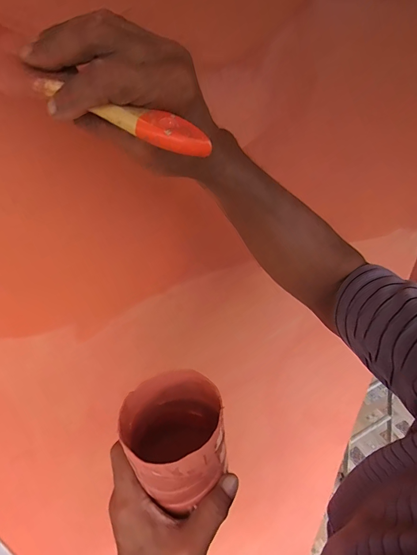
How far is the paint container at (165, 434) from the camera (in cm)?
29.8
